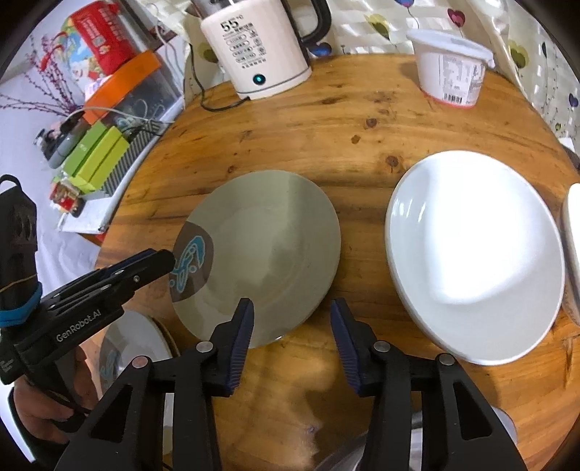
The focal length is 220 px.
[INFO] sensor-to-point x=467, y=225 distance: 98mm
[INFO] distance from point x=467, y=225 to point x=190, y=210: 257mm
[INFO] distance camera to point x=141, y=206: 287mm
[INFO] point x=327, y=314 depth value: 142mm
